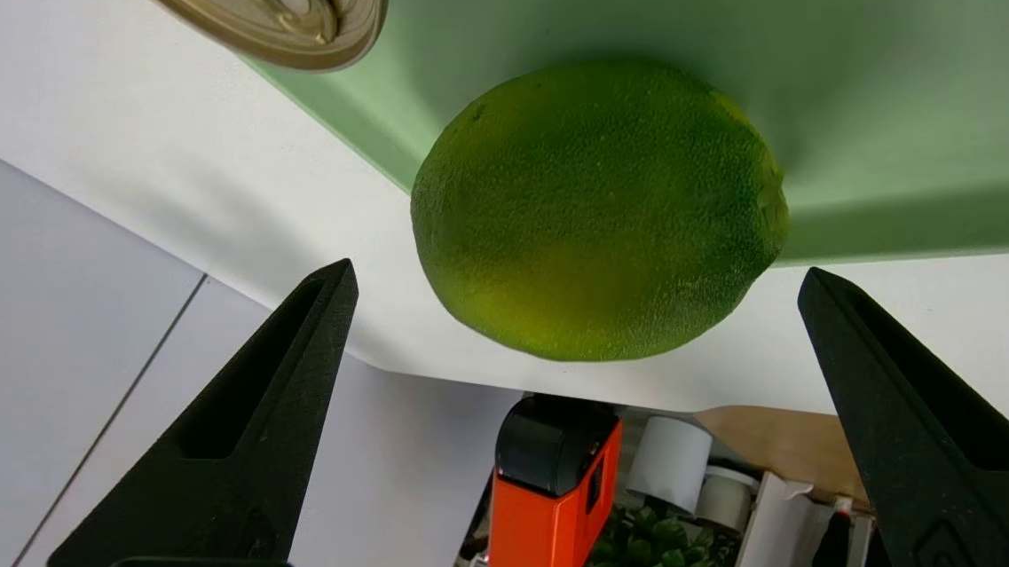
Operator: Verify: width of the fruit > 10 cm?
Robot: no
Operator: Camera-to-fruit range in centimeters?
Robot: 10
